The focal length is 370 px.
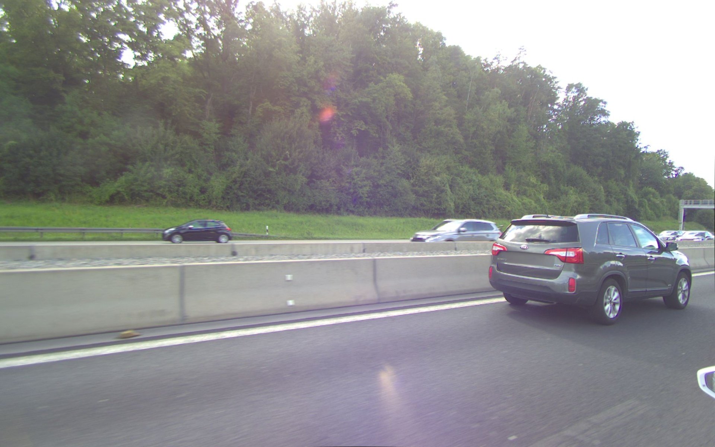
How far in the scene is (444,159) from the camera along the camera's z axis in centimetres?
6006

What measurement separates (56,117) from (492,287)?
49327 mm

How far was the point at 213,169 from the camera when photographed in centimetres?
4088

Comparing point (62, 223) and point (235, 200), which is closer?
point (62, 223)

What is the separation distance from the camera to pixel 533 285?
4957 millimetres

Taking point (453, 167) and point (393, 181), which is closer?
point (393, 181)

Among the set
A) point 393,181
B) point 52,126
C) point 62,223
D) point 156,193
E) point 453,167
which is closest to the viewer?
point 62,223

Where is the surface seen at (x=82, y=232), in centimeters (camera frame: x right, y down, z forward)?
(-1745, 37, 2301)

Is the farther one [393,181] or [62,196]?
[393,181]

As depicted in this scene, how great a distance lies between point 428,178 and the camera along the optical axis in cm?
5487

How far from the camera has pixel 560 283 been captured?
5049 mm

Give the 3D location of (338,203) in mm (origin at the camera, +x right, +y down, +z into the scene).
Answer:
(-2841, -2819, 48035)

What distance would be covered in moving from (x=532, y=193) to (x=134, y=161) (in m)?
72.0

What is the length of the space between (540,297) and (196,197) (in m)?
40.1

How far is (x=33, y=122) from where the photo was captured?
38572 mm

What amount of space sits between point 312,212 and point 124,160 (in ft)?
71.7

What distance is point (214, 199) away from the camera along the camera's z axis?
131ft

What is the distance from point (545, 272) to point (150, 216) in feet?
105

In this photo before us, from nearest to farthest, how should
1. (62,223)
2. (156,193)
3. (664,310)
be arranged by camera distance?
(664,310), (62,223), (156,193)

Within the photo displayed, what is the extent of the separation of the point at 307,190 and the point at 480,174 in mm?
33922

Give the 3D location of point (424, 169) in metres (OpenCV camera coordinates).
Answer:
(9.95, -8.46, 57.04)

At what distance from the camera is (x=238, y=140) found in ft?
147

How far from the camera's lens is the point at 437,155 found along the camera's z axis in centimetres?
6058
